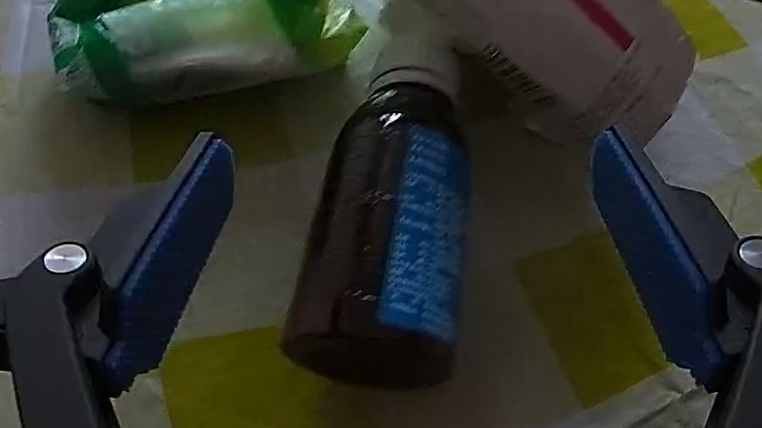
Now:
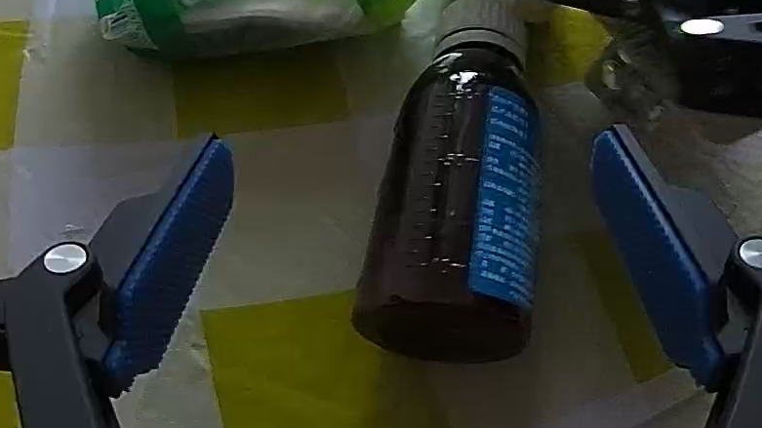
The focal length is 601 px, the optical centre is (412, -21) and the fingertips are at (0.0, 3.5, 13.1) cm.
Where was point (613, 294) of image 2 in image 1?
[555, 322]
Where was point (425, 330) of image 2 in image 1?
[351, 360]
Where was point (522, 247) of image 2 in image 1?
[437, 279]
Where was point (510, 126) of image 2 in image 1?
[429, 163]
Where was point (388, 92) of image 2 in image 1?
[328, 131]
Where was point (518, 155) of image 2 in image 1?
[436, 191]
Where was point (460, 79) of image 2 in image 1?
[387, 119]
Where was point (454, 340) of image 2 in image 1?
[382, 369]
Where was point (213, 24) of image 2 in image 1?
[156, 74]
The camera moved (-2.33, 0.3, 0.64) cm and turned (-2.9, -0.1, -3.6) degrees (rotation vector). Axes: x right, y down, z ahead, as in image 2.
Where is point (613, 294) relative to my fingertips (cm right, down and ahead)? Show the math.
Same point in image 1: (555, 322)
Lens distortion: too large to triangulate
Depth: about 15.7 cm
Right of the camera: about 6.1 cm
Down from the camera: about 9.6 cm
Offset = (right, down, depth) - fingertips = (6.1, 9.6, 15.7) - (0.0, 3.5, 13.1) = (6.1, 6.1, 2.6) cm
Would the fingertips close on that exact spot? no
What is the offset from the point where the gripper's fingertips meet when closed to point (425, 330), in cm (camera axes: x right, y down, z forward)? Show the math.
Same point in image 1: (351, 360)
Lens distortion: too large to triangulate
Depth: about 11.8 cm
Right of the camera: about 0.3 cm
Down from the camera: about 7.8 cm
Offset = (right, down, depth) - fingertips = (0.3, 7.8, 11.8) - (0.0, 3.5, 13.1) = (0.3, 4.3, -1.3) cm
Would the fingertips close on that exact spot? no
